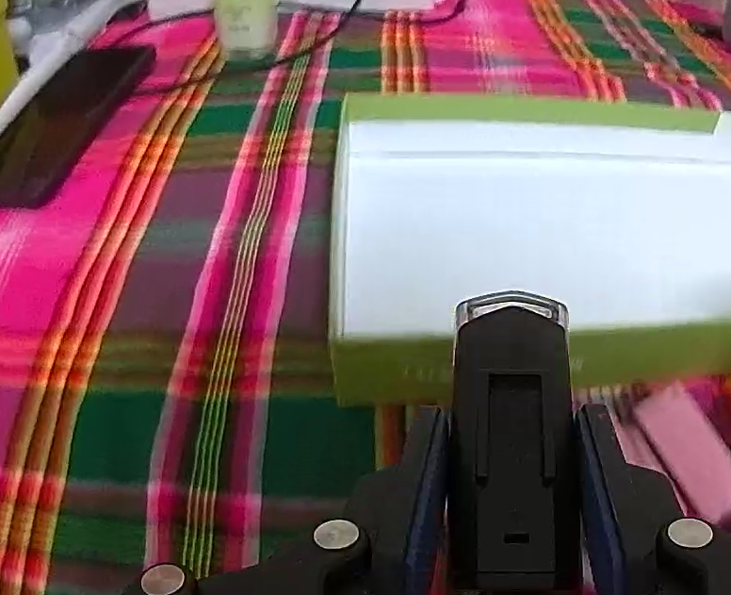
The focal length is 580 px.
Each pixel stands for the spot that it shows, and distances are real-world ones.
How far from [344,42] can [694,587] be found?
0.397 meters

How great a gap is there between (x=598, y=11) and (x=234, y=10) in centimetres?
32.8

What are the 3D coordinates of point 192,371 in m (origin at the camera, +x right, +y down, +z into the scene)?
(-0.064, 0.027, 0.206)

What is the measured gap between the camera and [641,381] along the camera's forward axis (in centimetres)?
18.9

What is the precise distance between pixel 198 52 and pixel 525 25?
0.257m

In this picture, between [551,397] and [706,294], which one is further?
[706,294]

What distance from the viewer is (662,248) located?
0.239m

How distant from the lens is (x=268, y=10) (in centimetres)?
35.9

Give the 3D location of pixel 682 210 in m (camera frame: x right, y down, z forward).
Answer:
(0.157, -0.044, 0.256)

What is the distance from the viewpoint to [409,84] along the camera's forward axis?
34.3 cm

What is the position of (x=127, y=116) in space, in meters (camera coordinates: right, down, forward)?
(-0.152, -0.107, 0.327)

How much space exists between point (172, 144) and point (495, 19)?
0.927ft

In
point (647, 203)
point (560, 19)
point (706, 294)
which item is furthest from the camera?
point (560, 19)

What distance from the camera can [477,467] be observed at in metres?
0.106

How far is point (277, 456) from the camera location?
18.3 cm

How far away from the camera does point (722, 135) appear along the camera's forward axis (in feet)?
0.885

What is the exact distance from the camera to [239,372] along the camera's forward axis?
0.673ft

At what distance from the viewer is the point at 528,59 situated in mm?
368

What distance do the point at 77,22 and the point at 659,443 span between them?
58.4 centimetres

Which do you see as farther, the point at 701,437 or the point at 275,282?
the point at 275,282

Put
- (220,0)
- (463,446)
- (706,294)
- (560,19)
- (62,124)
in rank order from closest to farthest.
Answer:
(463,446) < (706,294) < (62,124) < (220,0) < (560,19)

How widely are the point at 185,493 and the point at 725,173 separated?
313mm

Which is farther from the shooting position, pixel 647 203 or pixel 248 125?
pixel 248 125
